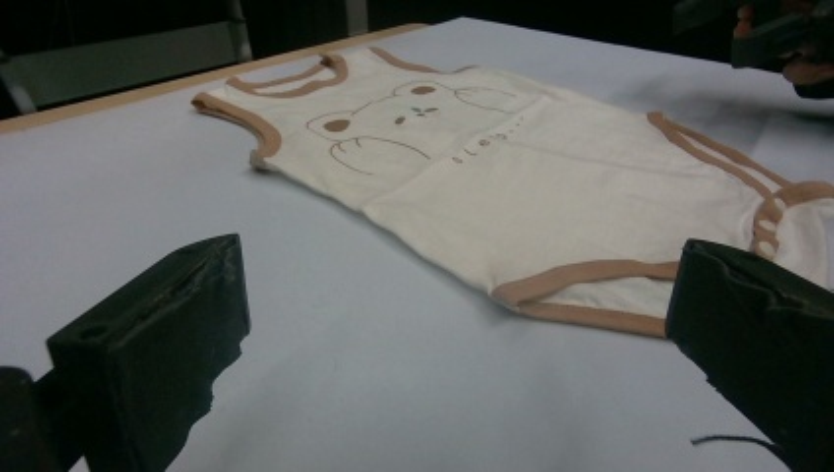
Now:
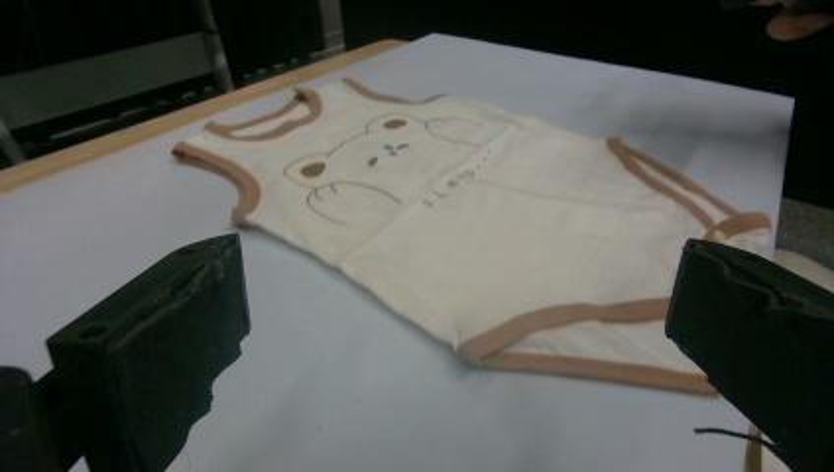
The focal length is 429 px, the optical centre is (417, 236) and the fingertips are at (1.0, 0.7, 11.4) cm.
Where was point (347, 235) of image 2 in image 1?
[371, 183]
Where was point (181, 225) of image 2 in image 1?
[196, 167]
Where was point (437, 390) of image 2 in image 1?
[469, 338]
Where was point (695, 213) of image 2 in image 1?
[748, 182]
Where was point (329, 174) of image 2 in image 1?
[353, 129]
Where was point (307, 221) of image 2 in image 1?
[329, 168]
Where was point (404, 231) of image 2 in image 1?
[432, 182]
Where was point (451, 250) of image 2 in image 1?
[483, 203]
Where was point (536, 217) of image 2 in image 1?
[574, 177]
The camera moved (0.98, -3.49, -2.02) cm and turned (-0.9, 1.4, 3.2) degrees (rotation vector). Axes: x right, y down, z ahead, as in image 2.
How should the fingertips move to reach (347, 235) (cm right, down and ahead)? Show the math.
In image 1: (371, 183)
Lens distortion: small
Corrected for the turn = (371, 183) rotated by (0.9, -1.4, -3.2) degrees = (357, 179)
Disparity in y = 179 − 235 = -56 px
Pixels from centre = 179 − 236 = -57 px
Depth = (focal length × move down − pixels from centre × move ahead) / disparity = (429 × (-3.49) − (-57) × (-2.02)) / (-56) = (-1497.21 − 115.14) / (-56) = -1612.35 / (-56) = 28.8 cm
Right of the camera = (x − centre x) × depth / focal length = (347 − 417) × 28.8 / 429 = -4.7 cm
Down from the camera = (y − centre y) × depth / focal length = (235 − 236) × 28.8 / 429 = -0.1 cm
From the fingertips = (right, down, depth) − fingertips = (-4.7, -0.1, 28.8) − (1.0, 0.7, 11.4) = (-5.7, -0.8, 17.4) cm
Between the fingers? no
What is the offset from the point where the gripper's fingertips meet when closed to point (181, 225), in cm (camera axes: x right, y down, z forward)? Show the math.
In image 1: (196, 167)
Lens distortion: small
Corrected for the turn = (196, 167) rotated by (0.9, -1.4, -3.2) degrees = (178, 172)
Disparity in y = 172 − 225 = -53 px
Pixels from centre = 172 − 236 = -64 px
Depth = (focal length × move down − pixels from centre × move ahead) / disparity = (429 × (-3.49) − (-64) × (-2.02)) / (-53) = (-1497.21 − 129.28) / (-53) = -1626.49 / (-53) = 30.7 cm
Right of the camera = (x − centre x) × depth / focal length = (181 − 417) × 30.7 / 429 = -16.9 cm
Down from the camera = (y − centre y) × depth / focal length = (225 − 236) × 30.7 / 429 = -0.8 cm
From the fingertips = (right, down, depth) − fingertips = (-16.9, -0.8, 30.7) − (1.0, 0.7, 11.4) = (-17.9, -1.5, 19.3) cm
Between the fingers? no
